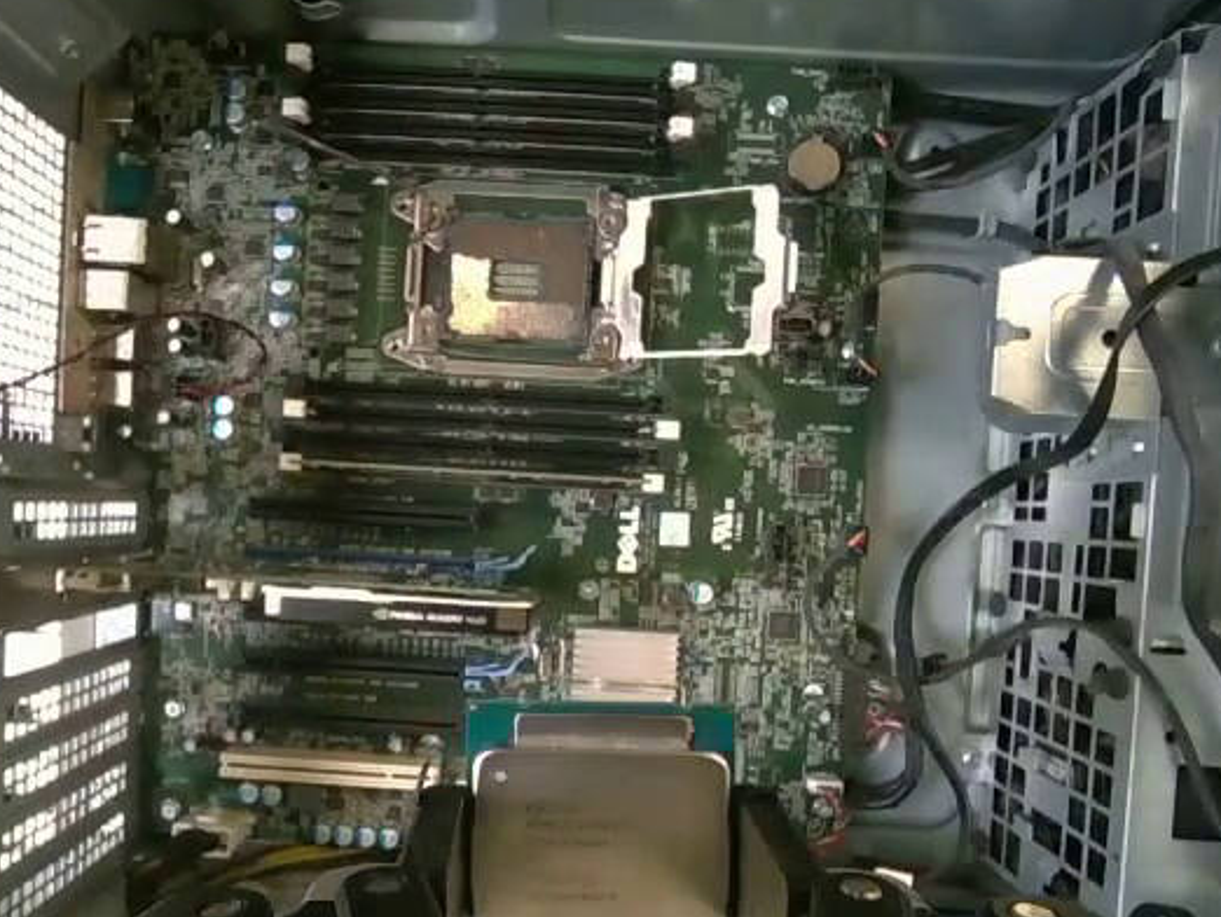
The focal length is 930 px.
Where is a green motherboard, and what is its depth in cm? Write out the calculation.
Pixel: (522, 443)
Endpoints: (147, 436), (862, 464)
Apparent size = √((862 - 147)² + (464 - 436)²) = 716 px
Real size ≈ 28.7 cm
Depth = focal length × real size / apparent size = 930 × 28.7 / 716 = 37.3 cm
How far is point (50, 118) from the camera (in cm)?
32.2
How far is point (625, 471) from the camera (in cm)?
36.7
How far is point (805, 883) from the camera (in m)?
0.122
